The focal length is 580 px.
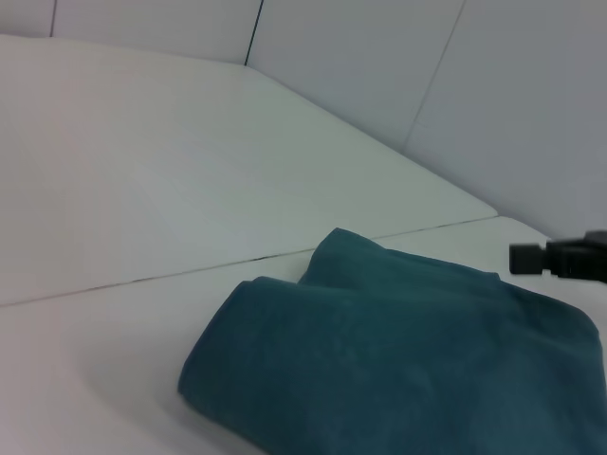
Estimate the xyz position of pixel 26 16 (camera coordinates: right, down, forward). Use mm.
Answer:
(-375, -299, 808)

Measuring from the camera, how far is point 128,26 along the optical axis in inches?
36.20

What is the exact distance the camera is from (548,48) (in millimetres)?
765

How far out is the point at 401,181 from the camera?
31.23 inches

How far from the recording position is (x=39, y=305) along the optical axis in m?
0.338

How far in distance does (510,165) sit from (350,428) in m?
0.628

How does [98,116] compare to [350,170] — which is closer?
[98,116]

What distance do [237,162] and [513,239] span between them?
1.172 ft

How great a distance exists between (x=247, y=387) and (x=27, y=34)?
728 mm

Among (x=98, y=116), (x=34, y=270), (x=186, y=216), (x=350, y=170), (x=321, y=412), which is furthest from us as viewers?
(x=350, y=170)

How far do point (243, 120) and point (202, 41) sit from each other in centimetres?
30.8

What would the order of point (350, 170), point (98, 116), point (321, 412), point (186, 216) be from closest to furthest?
1. point (321, 412)
2. point (186, 216)
3. point (98, 116)
4. point (350, 170)

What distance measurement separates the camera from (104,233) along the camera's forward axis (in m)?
0.429

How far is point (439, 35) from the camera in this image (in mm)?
864

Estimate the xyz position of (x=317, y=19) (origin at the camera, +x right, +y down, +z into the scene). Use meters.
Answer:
(0.035, -0.368, 1.006)

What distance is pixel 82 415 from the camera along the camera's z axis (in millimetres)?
277

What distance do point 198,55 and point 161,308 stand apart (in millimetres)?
767

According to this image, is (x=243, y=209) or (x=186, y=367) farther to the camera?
(x=243, y=209)

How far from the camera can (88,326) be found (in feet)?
1.099

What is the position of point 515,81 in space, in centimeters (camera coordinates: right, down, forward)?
(30.0, -20.6, 80.0)

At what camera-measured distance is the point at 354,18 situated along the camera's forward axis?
0.957m

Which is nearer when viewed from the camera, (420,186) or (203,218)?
(203,218)

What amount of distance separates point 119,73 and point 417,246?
48.1cm
